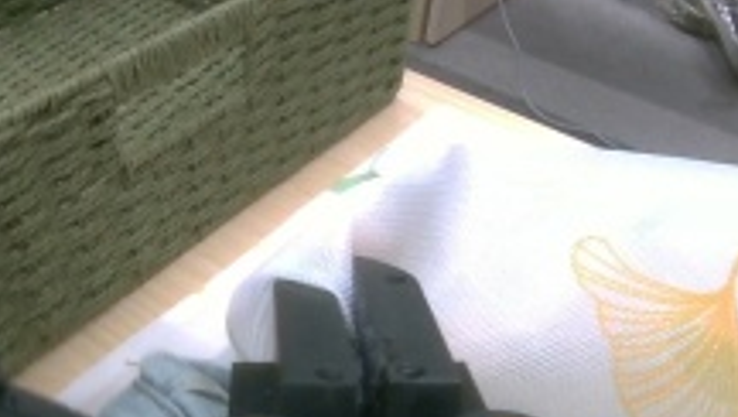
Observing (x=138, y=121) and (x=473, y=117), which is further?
(x=473, y=117)

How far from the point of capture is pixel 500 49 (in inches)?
73.47

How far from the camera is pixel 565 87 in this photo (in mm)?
1777

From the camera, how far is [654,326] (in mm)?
157

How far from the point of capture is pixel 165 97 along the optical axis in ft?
1.304

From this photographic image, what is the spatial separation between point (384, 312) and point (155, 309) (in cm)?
27.7

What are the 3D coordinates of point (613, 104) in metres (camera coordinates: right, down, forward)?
(0.529, -0.225, 1.742)

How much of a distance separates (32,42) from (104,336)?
28.4 cm

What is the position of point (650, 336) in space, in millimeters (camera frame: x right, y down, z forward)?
(57, 26, 157)

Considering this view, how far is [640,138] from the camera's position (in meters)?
1.659

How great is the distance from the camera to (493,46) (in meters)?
1.872

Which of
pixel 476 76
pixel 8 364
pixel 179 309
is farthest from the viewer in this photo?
pixel 476 76

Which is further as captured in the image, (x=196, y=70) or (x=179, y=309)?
(x=196, y=70)

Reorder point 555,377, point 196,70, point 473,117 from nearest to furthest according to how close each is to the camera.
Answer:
point 555,377, point 196,70, point 473,117

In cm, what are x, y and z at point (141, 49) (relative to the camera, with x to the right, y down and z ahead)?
(-9.3, -6.5, 29.9)

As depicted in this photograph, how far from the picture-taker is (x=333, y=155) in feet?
1.480

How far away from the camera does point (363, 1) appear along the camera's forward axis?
0.424 metres

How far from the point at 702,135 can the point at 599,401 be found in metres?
1.678

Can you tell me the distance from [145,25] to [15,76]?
0.356 ft

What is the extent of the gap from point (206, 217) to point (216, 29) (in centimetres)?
9.9

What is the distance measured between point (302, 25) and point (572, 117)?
138.8 cm

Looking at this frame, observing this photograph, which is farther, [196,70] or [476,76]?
[476,76]

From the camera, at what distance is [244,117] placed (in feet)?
1.224
